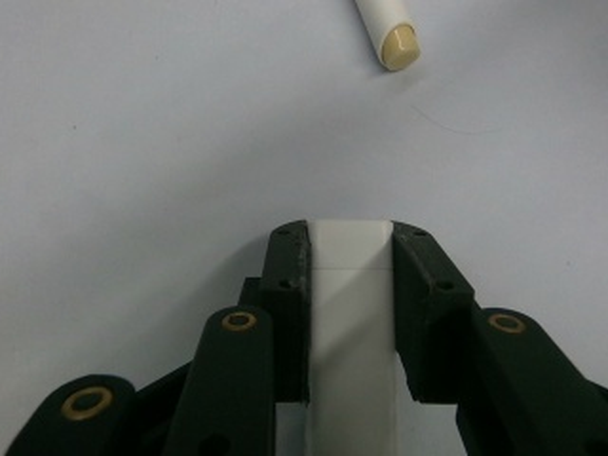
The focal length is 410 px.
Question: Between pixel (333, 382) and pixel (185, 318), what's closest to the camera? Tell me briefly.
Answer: Pixel (333, 382) sits closer.

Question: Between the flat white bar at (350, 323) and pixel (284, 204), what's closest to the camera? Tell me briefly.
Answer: The flat white bar at (350, 323) sits closer.

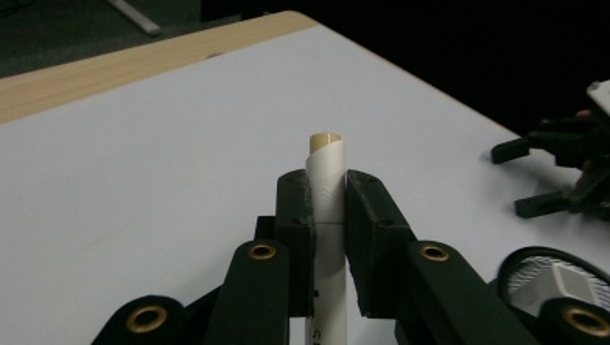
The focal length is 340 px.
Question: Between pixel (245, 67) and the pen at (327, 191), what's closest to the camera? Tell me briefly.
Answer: The pen at (327, 191) sits closer.

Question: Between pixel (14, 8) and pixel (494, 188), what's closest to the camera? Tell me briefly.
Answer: Pixel (494, 188) sits closer.

